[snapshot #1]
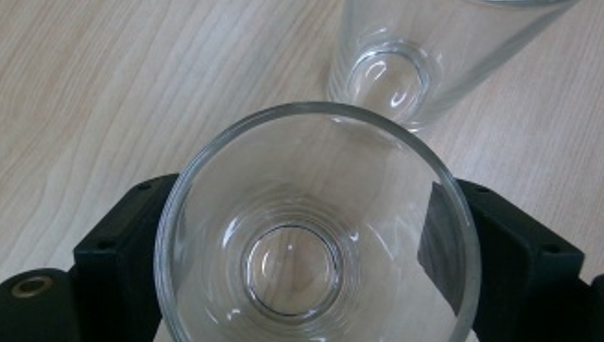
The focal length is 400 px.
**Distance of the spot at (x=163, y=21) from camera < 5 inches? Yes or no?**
No

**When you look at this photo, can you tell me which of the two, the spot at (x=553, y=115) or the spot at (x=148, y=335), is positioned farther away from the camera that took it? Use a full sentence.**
Measured from the camera, the farther of the spot at (x=553, y=115) and the spot at (x=148, y=335) is the spot at (x=553, y=115).

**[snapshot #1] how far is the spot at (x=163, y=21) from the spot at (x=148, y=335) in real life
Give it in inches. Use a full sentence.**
The direct distance between the spot at (x=148, y=335) and the spot at (x=163, y=21) works out to 6.9 inches.

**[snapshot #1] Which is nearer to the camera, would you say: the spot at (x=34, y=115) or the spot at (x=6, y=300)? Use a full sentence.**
Checking the spot at (x=34, y=115) against the spot at (x=6, y=300), the one with less depth is the spot at (x=6, y=300).

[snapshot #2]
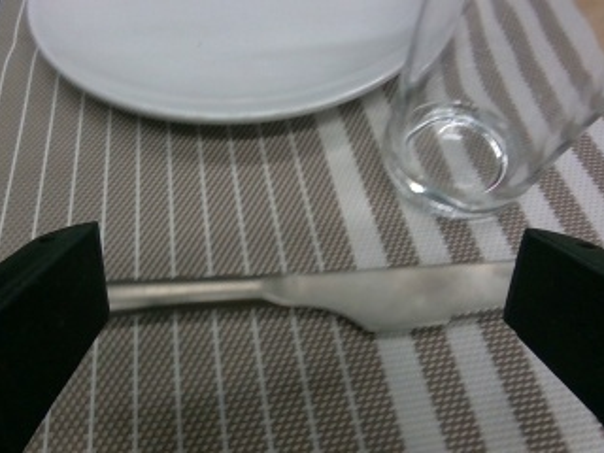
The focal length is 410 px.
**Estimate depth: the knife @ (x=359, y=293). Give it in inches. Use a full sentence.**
The estimated depth of the knife @ (x=359, y=293) from the camera is 5.3 inches.

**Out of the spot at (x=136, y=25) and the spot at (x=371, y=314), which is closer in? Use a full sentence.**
Of the spot at (x=136, y=25) and the spot at (x=371, y=314), the camera is closer to the spot at (x=371, y=314).

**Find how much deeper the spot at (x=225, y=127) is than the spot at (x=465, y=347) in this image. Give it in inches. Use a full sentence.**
The spot at (x=225, y=127) sits deeper in the scene than the spot at (x=465, y=347), by 1.6 inches.

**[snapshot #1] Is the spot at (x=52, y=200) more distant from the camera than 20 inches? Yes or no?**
No

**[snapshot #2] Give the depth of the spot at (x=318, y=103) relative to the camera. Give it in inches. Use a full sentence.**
The spot at (x=318, y=103) has a depth from the camera of 6.2 inches.

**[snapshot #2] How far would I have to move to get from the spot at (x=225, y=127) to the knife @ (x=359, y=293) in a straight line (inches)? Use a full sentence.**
A straight line from the spot at (x=225, y=127) to the knife @ (x=359, y=293) would be 3.6 inches long.

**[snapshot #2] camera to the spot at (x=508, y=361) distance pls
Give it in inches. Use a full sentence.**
From the lens, the spot at (x=508, y=361) is about 5.2 inches away.

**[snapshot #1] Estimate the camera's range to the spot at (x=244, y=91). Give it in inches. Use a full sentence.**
The distance between the lens and the spot at (x=244, y=91) is 7.9 inches.

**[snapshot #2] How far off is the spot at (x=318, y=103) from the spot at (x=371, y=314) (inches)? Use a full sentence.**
The straight-line distance between the spot at (x=371, y=314) and the spot at (x=318, y=103) is 3.2 inches.

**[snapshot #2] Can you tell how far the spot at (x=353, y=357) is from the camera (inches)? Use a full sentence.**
The distance from the camera to the spot at (x=353, y=357) is 5.1 inches.

